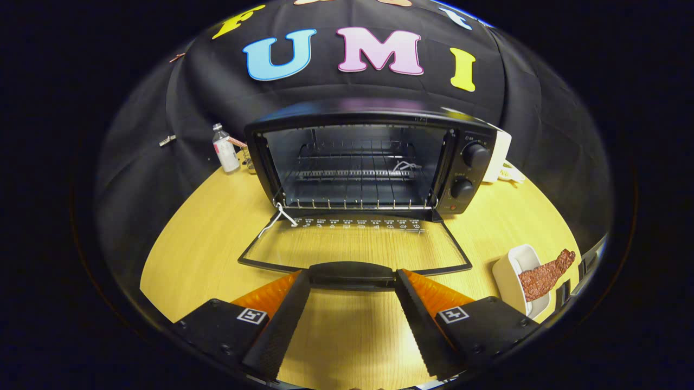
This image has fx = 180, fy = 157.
Input: The small bottle @ (224, 149): more than 16 centimeters from the lens or not? Answer yes or no.
Output: yes
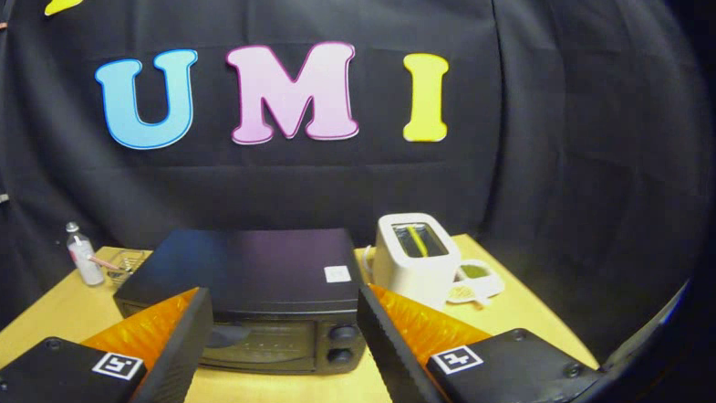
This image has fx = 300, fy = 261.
Input: The white pop-up toaster @ (414, 255): more than 85 centimeters from the lens or not? Answer yes or no.
Output: no
